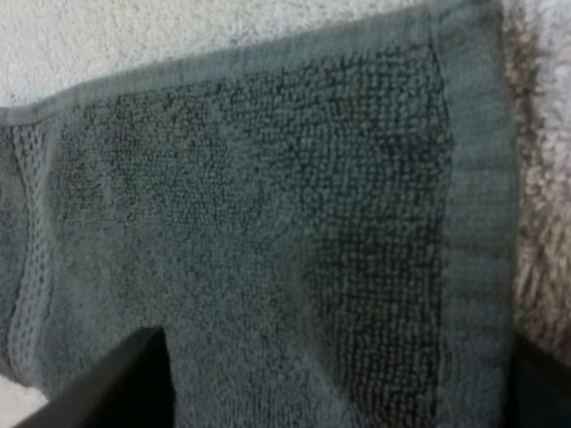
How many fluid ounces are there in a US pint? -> There are 16 US fluid ounces in a US pint.
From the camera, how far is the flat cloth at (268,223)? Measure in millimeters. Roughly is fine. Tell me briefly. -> Depth: 136 millimeters.
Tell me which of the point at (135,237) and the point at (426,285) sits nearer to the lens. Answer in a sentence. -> That would be the point at (426,285).
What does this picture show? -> It shows a close-up of a dark grey-green towel lying on a pale, textured surface, with dark gripper parts at the bottom edge.
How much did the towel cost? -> Can't tell from a photo.
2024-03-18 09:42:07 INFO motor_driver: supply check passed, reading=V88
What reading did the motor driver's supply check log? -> V88
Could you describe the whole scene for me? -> A dark grey-green terry towel with hemmed edges and a woven band lies on a pale, textured surface. Dark, blurry shapes, likely the gripper's fingers, show at the bottom of the view. The lighting is uneven, with the right side in shadow.
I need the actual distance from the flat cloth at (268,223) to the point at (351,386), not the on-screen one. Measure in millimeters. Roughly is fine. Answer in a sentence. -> It's about 44 millimeters.
